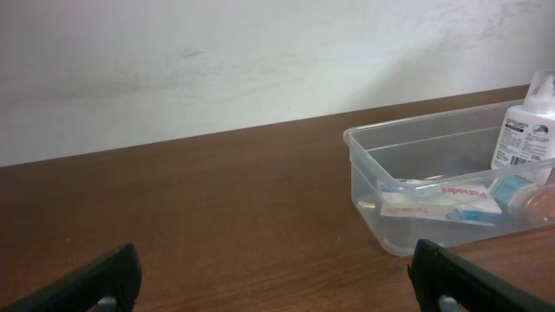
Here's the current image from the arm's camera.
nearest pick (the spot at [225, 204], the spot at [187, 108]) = spot at [225, 204]
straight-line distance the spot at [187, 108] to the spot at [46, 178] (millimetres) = 290
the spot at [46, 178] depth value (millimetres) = 520
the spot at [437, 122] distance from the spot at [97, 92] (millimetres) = 594
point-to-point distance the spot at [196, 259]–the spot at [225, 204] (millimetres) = 96
